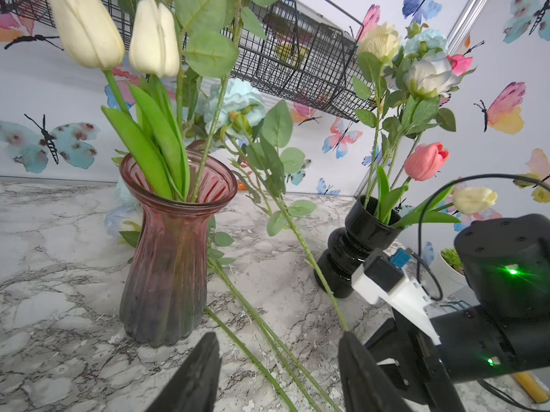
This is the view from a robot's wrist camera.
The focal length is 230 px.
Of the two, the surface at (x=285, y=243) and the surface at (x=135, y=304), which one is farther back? My answer is the surface at (x=285, y=243).
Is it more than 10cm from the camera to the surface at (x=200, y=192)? yes
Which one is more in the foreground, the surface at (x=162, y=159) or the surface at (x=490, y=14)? I'd say the surface at (x=162, y=159).
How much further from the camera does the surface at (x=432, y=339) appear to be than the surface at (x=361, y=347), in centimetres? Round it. Roughly 13cm.
